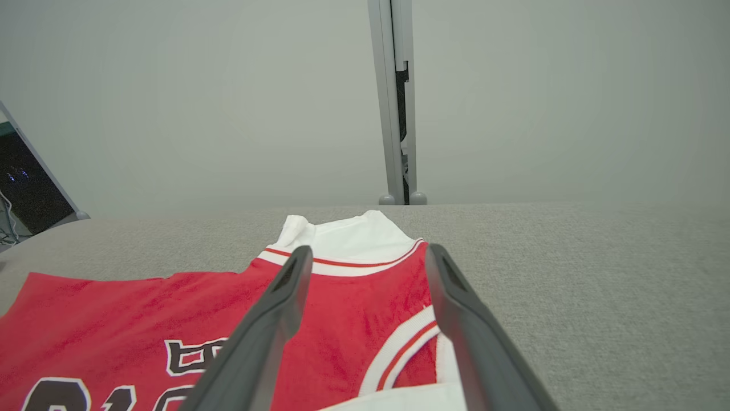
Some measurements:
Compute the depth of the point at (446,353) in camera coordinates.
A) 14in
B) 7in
B) 7in
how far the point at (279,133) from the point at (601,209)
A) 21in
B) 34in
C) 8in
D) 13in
A) 21in
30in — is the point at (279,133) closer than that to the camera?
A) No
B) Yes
B) Yes
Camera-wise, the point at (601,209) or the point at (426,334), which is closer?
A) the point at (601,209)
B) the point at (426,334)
B) the point at (426,334)
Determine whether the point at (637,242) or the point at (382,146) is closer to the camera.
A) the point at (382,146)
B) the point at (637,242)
B) the point at (637,242)
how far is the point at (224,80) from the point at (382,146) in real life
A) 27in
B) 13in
B) 13in
